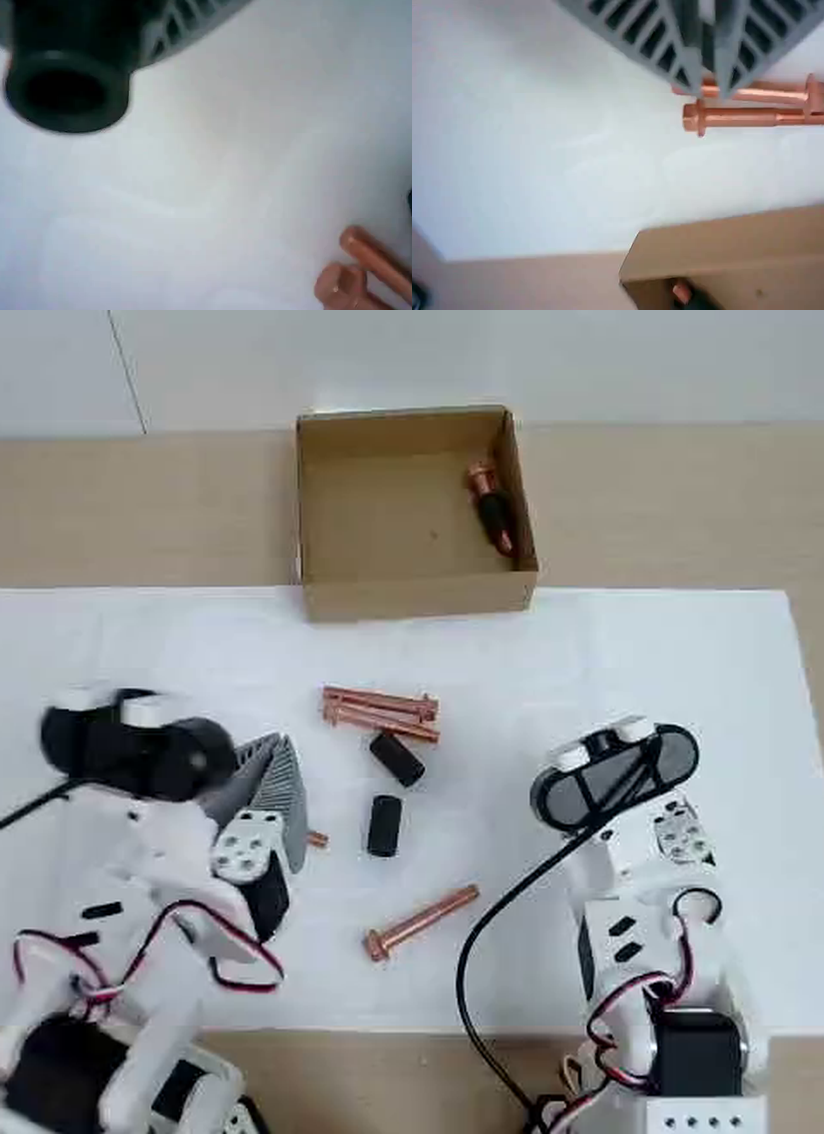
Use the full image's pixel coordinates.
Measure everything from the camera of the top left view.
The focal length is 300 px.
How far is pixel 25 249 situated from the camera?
17.5 cm

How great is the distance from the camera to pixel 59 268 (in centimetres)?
17.4

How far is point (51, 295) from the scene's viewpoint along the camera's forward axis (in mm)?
167

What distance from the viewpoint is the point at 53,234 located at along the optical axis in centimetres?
18.2

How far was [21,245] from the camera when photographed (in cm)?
17.5

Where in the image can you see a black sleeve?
(67, 88)

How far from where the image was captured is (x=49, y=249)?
178 millimetres

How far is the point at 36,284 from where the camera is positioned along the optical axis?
16.8 cm
